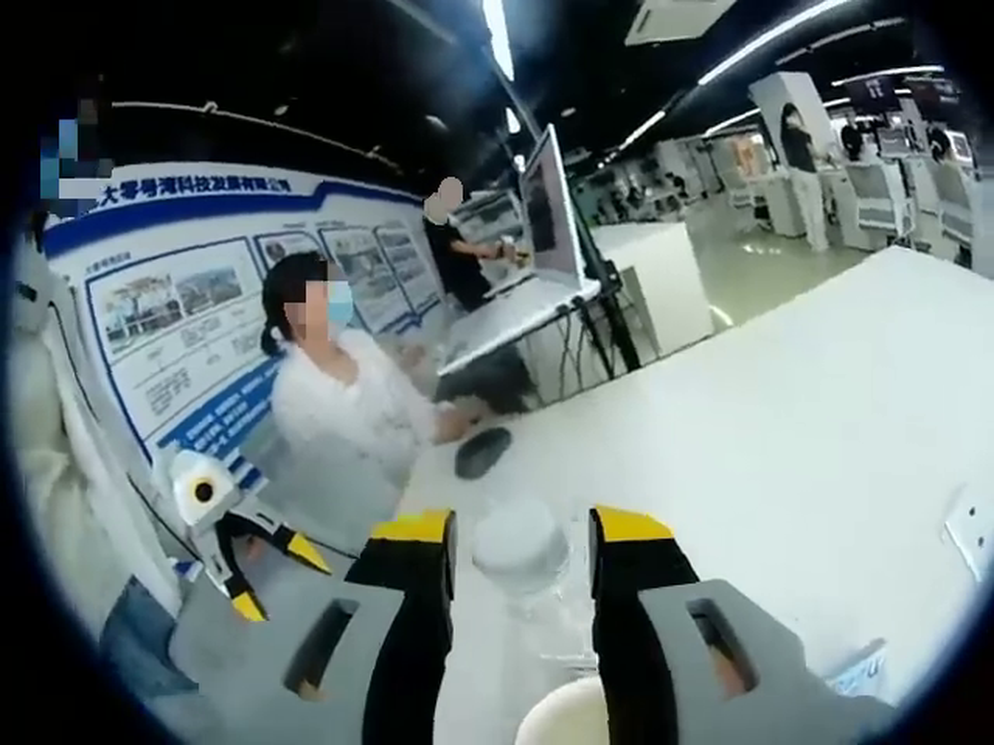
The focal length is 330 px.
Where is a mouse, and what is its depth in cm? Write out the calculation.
Position in the image: (482, 450)
Opposite edges: (457, 475), (504, 428)
Apparent span = sqrt((504 - 457)^2 + (475 - 428)^2) = 66 px
Real span ≈ 10.0 cm
Distance from the camera = focal length * real span / apparent span = 330 * 10.0 / 66 = 50.0 cm
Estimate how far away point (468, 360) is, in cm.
46.6
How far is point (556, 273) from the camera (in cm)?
56.3
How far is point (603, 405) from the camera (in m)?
0.46
